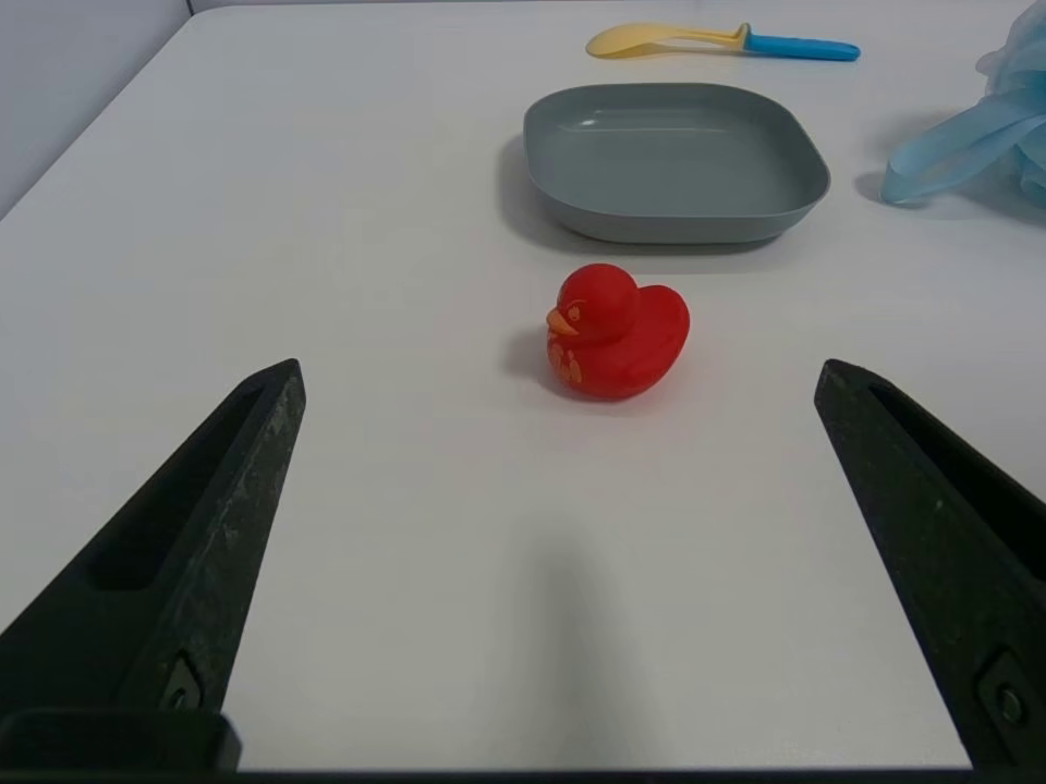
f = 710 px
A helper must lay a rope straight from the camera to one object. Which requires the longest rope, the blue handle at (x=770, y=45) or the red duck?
The blue handle.

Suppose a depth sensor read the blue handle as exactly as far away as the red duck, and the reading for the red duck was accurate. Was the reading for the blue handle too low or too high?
Too low.

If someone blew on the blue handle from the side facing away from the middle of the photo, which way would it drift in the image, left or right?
Left.

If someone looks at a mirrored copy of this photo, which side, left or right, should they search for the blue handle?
Left.

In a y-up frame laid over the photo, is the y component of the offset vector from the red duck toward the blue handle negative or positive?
Positive.

